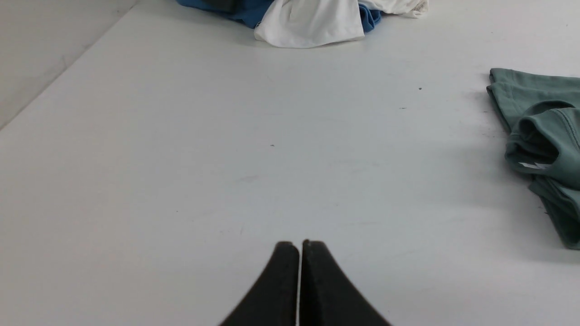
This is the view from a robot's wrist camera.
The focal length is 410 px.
- more distant of the surface at 319,94 / the surface at 39,314: the surface at 319,94
- farthest of the surface at 493,85 and the surface at 336,209: the surface at 493,85
- the surface at 259,134 distance from viewpoint: 0.386m
- depth to the surface at 232,169: 0.348m
- measured depth of the surface at 119,14: 0.633m
- line length the surface at 39,314 to the surface at 493,85: 0.433m
